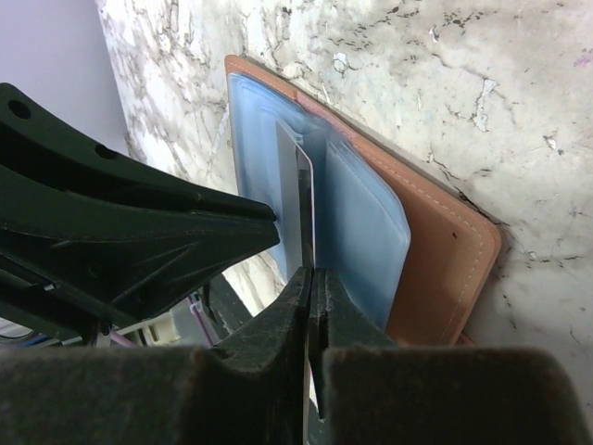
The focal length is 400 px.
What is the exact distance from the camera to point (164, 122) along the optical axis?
1.336ft

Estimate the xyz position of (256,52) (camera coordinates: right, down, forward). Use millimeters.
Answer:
(-18, -79, 188)

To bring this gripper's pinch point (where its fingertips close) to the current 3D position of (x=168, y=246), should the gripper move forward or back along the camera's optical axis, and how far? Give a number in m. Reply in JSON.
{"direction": "forward", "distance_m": 0.030}

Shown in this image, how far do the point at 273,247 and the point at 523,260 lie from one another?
0.14 m

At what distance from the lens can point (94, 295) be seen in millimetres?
173

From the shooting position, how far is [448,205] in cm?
10.6

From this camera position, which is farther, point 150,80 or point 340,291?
point 150,80

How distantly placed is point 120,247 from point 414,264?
0.12m

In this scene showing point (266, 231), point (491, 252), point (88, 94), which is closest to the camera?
point (491, 252)

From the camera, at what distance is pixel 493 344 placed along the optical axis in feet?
0.36

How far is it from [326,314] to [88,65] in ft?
2.21

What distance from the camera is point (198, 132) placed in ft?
1.02

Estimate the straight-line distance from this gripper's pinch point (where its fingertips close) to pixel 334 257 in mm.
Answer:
11

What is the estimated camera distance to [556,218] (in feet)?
0.27

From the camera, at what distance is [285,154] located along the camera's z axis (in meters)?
0.17

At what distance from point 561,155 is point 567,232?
0.055ft

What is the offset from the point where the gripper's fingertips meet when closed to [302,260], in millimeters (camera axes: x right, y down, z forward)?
(-5, -3, 23)

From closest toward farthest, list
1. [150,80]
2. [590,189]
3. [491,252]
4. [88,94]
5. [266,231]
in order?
[590,189], [491,252], [266,231], [150,80], [88,94]

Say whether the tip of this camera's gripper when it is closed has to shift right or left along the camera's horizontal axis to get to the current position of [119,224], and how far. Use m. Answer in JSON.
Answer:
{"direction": "left", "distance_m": 0.074}

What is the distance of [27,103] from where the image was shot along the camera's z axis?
0.538 feet

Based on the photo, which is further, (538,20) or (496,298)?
(496,298)

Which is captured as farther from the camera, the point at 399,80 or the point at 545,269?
the point at 399,80

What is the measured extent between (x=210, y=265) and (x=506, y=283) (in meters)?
0.14

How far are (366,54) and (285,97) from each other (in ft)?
0.17

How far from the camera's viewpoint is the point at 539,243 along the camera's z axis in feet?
0.29

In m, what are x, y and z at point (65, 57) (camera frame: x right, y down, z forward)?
(-0.334, -0.239, 0.613)

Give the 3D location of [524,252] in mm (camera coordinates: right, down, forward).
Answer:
(55, 7, 92)
